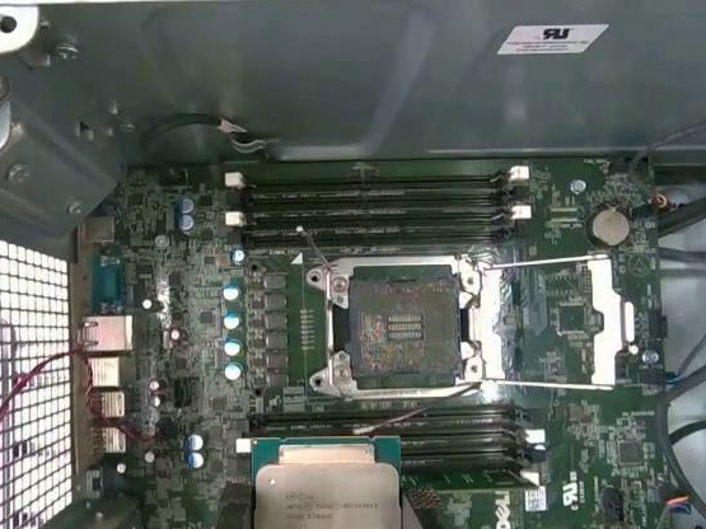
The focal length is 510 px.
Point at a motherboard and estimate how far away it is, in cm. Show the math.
Location: (456, 308)
Endpoints: (110, 372), (662, 368)
Span in pixels = √((662 - 110)² + (372 - 368)²) = 552 px
Actual span ≈ 29.2 cm
Depth = focal length · actual span / span in pixels = 510 · 29.2 / 552 = 27.0 cm
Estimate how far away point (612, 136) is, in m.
0.254
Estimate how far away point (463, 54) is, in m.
0.174
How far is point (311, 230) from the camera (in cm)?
27.3
